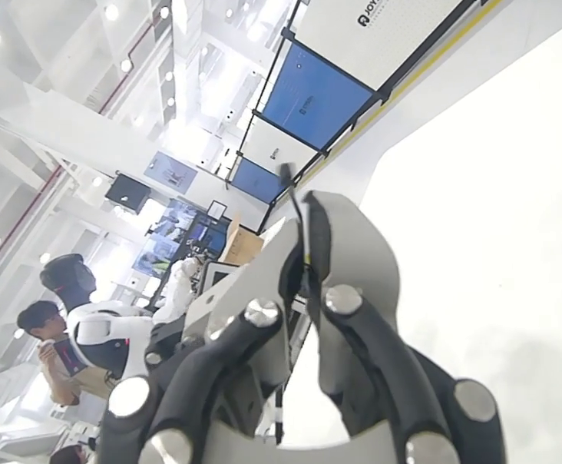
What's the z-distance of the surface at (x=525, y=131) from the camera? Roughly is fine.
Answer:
The picture puts the surface at (x=525, y=131) at a depth of 34 cm.
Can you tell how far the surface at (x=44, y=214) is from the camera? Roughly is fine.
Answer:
Measured from the camera, the surface at (x=44, y=214) is 538 cm away.
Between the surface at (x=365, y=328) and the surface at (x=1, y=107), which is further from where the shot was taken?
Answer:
Between the surface at (x=1, y=107) and the surface at (x=365, y=328), the greater distance from the camera belongs to the surface at (x=1, y=107).
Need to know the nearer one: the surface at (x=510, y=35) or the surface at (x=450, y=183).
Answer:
Between the surface at (x=510, y=35) and the surface at (x=450, y=183), the lens is nearest to the surface at (x=450, y=183).
